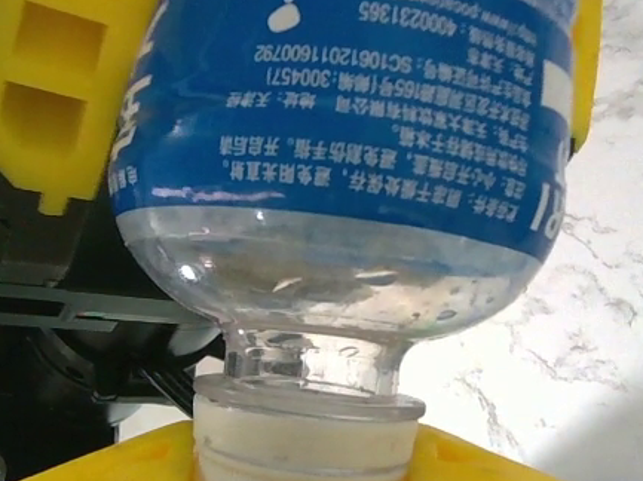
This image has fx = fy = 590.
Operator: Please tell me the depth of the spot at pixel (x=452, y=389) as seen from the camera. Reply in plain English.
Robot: The distance from the camera to the spot at pixel (x=452, y=389) is 20.1 in.
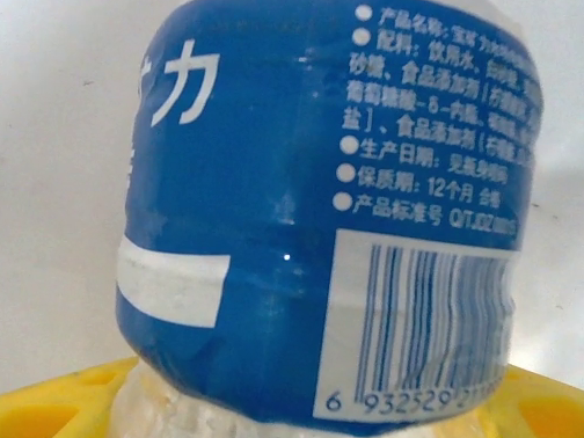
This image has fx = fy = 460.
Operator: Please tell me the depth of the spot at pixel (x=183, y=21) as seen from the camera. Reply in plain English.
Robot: The distance from the camera to the spot at pixel (x=183, y=21) is 2.5 in.
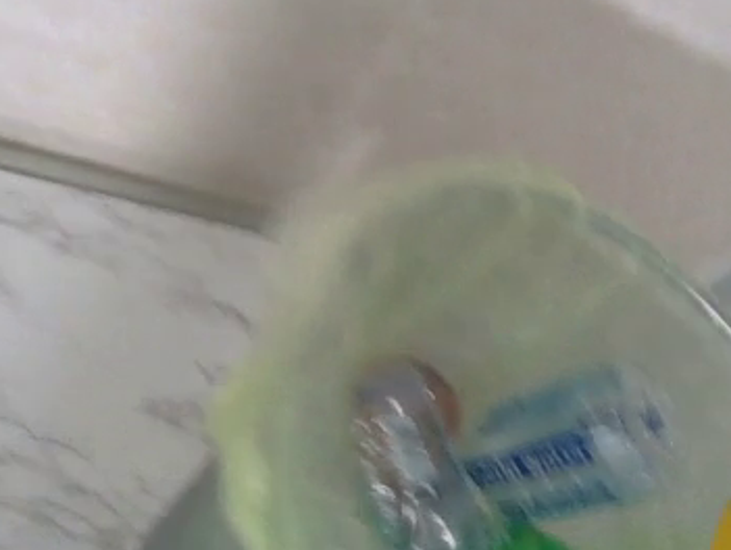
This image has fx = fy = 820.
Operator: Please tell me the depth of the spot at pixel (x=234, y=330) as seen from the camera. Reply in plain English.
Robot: The distance from the camera to the spot at pixel (x=234, y=330) is 23.4 in.
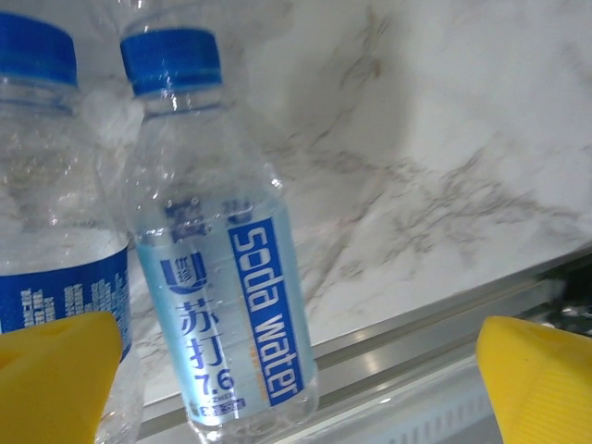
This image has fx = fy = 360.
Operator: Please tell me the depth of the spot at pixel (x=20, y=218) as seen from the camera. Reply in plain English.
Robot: The distance from the camera to the spot at pixel (x=20, y=218) is 5.7 in.
